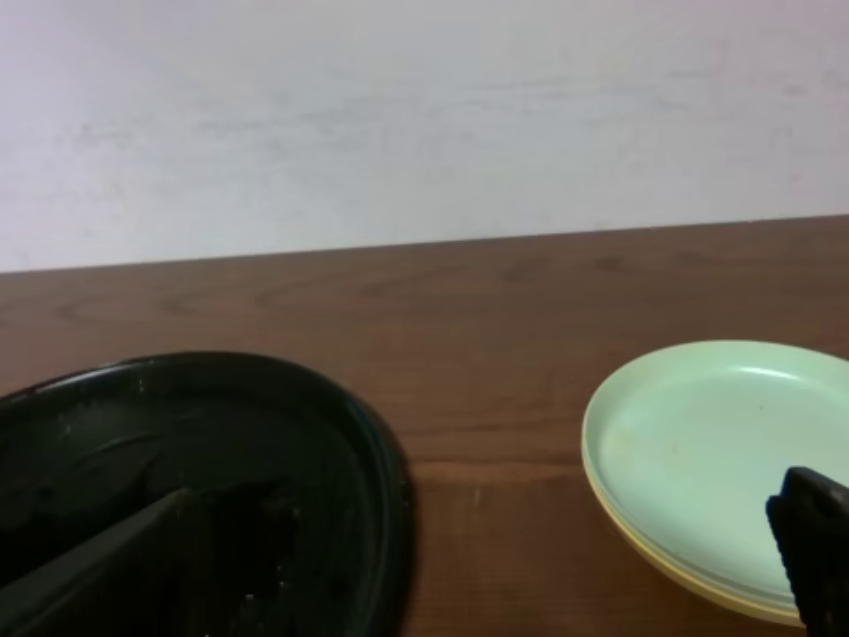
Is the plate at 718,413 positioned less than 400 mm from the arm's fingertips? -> yep
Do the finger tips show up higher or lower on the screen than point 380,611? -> higher
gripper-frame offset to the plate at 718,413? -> right by 142 mm, then down by 121 mm, then forward by 212 mm
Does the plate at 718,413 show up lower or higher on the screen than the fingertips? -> higher
